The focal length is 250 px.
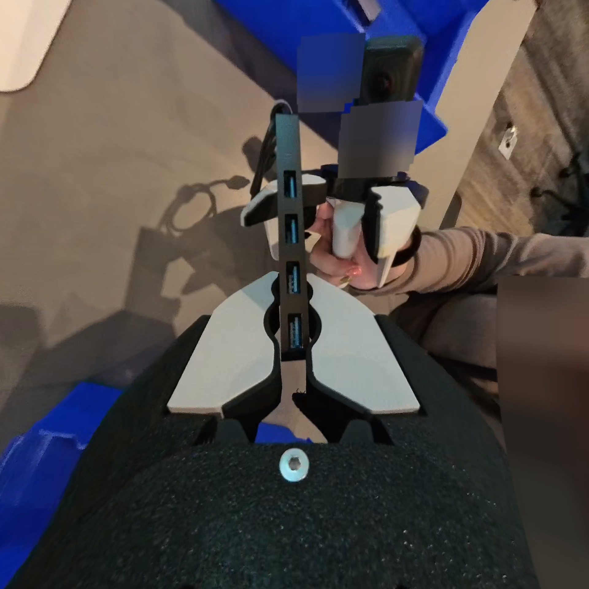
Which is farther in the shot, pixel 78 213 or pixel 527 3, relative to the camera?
pixel 527 3

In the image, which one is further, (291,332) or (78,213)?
(78,213)

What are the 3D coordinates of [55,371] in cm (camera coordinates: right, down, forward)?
(-23.8, 7.7, 24.7)

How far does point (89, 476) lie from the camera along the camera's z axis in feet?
0.16

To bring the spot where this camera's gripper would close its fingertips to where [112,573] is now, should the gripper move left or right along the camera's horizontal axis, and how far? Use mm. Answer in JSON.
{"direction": "left", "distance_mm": 26}

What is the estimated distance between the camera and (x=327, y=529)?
0.04 m

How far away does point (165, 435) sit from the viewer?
0.06m

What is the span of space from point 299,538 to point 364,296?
0.37 m

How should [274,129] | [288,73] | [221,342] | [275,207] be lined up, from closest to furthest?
[221,342] → [275,207] → [274,129] → [288,73]

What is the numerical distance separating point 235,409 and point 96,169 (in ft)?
0.94

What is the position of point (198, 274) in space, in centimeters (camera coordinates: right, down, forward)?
(-11.2, -2.3, 28.8)

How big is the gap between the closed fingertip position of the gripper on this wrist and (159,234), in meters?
0.20

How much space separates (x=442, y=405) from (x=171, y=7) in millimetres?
387

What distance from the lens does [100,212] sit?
24.3 centimetres

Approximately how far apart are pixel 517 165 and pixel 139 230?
2.29 m

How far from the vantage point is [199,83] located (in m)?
0.26

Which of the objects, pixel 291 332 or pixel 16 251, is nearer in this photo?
pixel 291 332

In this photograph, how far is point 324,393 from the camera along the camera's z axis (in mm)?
68

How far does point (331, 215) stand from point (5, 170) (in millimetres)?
284

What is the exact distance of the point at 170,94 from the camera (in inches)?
9.87

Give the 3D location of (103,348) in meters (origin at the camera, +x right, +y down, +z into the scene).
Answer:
(-0.201, 0.056, 0.260)

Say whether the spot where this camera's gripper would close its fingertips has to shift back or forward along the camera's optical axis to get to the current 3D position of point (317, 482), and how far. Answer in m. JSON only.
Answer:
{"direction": "back", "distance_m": 0.097}

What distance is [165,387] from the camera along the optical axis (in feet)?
0.22

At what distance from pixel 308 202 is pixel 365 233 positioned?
0.05 m

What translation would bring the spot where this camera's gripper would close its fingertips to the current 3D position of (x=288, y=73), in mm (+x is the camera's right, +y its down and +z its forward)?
(-6, -252, 151)

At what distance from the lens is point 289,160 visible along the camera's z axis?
0.10 meters

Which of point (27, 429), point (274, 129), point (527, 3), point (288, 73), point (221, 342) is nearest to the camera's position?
point (221, 342)
